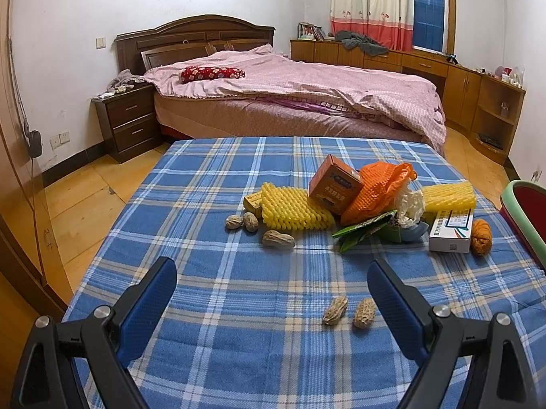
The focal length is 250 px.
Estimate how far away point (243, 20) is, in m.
2.376
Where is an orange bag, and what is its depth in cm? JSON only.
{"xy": [381, 186], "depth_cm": 23.6}
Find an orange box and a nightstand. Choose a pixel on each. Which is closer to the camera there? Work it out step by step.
Orange box: at (335, 184), depth: about 26.2 cm
Nightstand: at (129, 122), depth: about 155.9 cm
Comparison: 26.2 < 155.9
Answer: orange box
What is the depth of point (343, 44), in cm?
285.9
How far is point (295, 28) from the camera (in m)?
3.272
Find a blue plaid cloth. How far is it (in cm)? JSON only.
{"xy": [236, 327], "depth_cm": 17.3}
